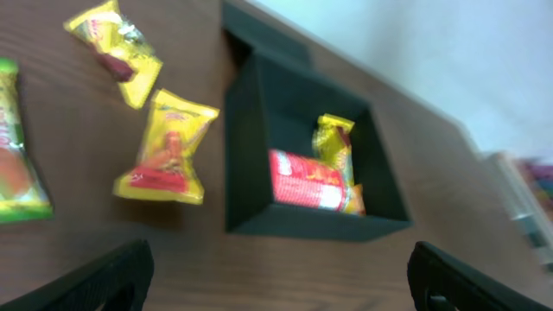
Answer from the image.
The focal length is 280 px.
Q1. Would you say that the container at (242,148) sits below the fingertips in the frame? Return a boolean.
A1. false

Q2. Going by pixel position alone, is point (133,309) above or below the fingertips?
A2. below

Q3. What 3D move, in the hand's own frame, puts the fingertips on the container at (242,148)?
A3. left: 3.5 cm / down: 4.3 cm / forward: 18.3 cm

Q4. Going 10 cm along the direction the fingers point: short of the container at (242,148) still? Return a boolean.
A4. true

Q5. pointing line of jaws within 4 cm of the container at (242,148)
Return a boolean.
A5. false

